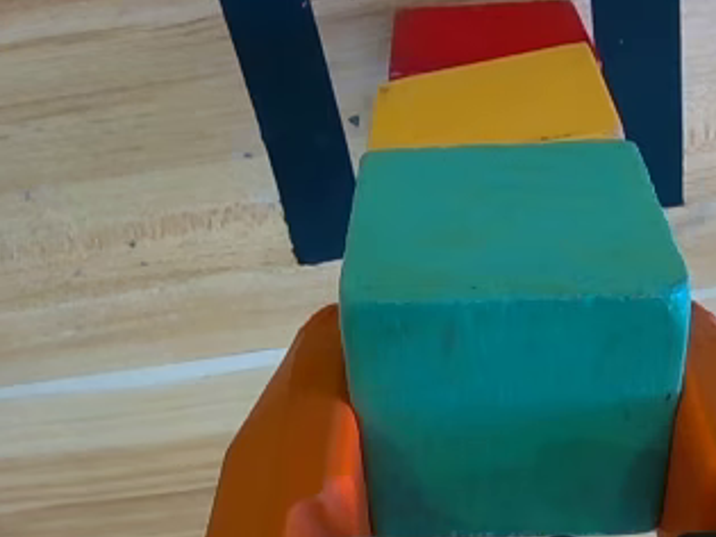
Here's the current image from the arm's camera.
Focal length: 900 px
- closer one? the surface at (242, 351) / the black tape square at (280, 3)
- the black tape square at (280, 3)
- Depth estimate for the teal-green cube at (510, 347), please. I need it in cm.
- 10.6 centimetres
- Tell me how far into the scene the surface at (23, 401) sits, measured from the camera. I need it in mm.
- 277 millimetres
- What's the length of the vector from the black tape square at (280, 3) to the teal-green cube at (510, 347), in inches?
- 4.9 inches
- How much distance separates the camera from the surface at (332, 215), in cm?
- 23.3 centimetres
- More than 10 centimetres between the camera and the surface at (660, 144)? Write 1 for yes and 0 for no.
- 1
